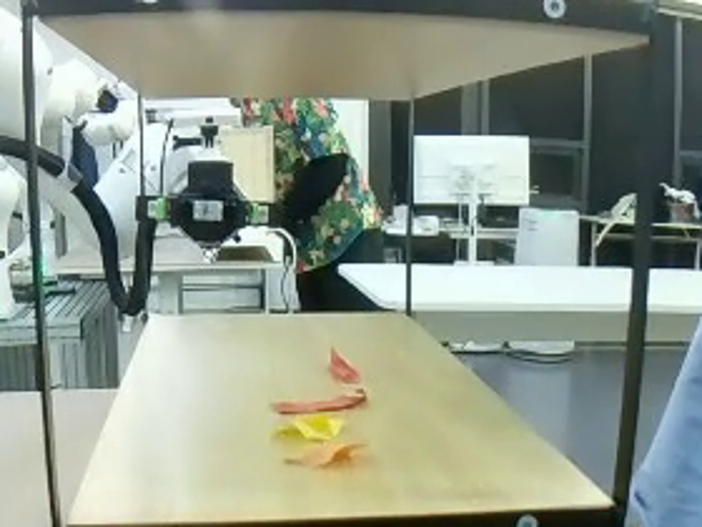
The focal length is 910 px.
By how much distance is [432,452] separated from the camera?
37.4 centimetres

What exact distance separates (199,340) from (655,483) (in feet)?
1.115

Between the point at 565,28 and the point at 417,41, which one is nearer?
the point at 565,28

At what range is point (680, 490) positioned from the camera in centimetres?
59.4

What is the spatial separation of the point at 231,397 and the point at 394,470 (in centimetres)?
12.9

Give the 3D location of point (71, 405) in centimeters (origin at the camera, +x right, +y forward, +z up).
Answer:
(-32.4, 100.0, -15.9)

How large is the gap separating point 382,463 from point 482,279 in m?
1.800

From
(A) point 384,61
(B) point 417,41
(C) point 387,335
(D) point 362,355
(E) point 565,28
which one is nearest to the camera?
(E) point 565,28

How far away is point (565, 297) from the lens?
6.300 ft

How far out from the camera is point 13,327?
242.7cm

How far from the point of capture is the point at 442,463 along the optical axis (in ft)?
1.196

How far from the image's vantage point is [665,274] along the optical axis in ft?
7.652

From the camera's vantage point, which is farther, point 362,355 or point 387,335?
point 387,335

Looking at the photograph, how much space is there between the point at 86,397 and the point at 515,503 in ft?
2.666

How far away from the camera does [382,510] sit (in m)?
0.306

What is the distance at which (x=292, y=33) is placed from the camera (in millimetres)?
314

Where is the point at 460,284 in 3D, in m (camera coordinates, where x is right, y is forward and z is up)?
(0.252, 2.076, -0.046)

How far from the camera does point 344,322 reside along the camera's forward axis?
0.658 m

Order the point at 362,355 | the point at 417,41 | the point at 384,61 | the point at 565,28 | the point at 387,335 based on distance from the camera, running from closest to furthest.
the point at 565,28 → the point at 417,41 → the point at 384,61 → the point at 362,355 → the point at 387,335

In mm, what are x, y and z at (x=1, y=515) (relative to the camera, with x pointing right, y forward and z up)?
(-285, 674, -199)

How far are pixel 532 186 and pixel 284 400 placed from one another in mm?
5211

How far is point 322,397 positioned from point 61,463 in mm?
452
